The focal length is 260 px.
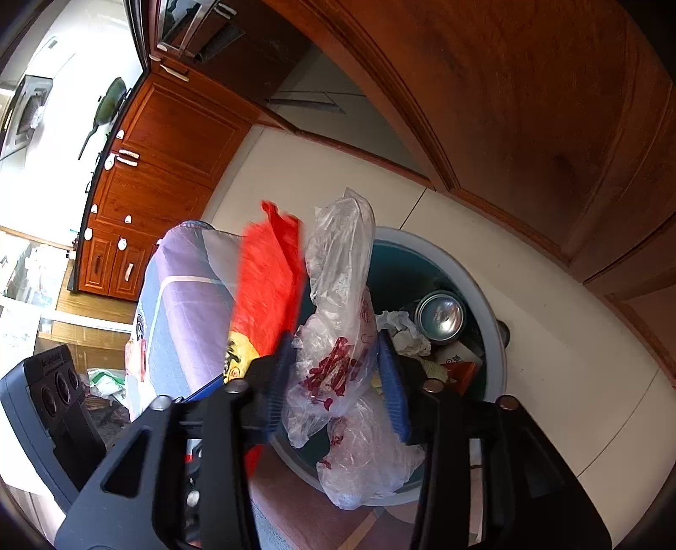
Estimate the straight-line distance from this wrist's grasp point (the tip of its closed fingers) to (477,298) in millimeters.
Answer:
88

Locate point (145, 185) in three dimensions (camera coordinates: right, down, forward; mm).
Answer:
(-938, -435, 988)

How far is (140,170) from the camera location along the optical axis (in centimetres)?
93.0

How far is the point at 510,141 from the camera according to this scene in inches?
7.46

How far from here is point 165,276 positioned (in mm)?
352

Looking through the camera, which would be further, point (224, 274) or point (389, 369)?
point (224, 274)

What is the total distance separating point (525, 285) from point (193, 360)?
1.943ft

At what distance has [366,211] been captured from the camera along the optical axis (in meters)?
0.115

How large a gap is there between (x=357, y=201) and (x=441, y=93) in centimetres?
18.8

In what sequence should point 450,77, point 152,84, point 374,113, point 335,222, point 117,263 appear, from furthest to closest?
point 117,263
point 152,84
point 374,113
point 450,77
point 335,222

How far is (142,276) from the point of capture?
122.5cm

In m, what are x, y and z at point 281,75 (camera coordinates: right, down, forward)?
(-0.095, -0.352, 0.360)

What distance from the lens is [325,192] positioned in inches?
32.97

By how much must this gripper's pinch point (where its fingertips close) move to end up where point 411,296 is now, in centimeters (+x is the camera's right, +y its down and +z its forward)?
(8.2, -1.1, 14.6)

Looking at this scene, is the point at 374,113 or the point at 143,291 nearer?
the point at 374,113

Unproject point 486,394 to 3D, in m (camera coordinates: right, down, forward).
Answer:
(0.090, 0.071, 0.123)

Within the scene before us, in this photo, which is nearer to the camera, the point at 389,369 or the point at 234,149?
the point at 389,369

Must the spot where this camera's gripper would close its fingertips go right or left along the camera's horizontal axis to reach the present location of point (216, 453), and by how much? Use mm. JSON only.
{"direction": "left", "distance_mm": 29}

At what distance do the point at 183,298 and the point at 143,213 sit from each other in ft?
3.671

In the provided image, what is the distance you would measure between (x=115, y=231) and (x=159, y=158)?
0.449 m

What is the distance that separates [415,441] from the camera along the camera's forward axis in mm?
62

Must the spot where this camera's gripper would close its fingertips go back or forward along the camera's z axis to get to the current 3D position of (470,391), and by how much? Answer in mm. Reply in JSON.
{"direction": "forward", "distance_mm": 96}

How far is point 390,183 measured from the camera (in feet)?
2.256

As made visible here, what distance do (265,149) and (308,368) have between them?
126.6 cm

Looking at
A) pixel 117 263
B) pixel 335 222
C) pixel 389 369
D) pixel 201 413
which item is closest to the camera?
pixel 201 413

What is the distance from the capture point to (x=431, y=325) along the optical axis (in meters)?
0.249

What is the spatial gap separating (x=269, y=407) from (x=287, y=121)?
3.077ft
